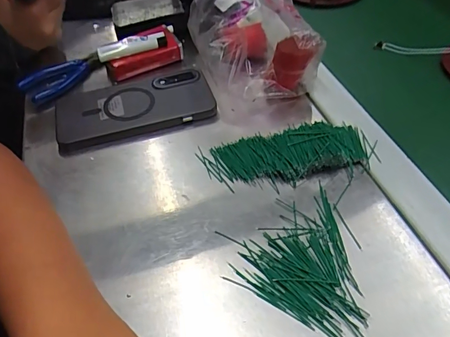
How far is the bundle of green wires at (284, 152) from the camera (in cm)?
34.9
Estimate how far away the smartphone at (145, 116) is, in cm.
41.3
